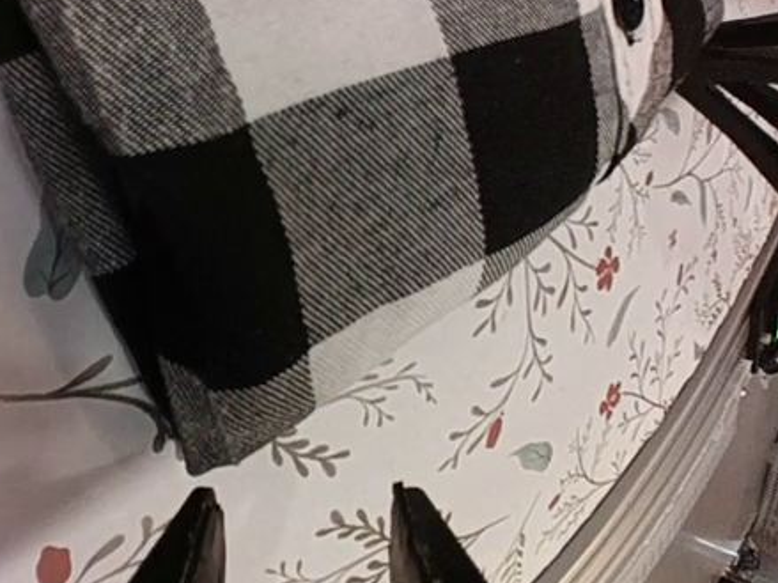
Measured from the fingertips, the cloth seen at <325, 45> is 7.6 cm away.
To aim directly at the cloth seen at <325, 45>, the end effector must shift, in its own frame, up.
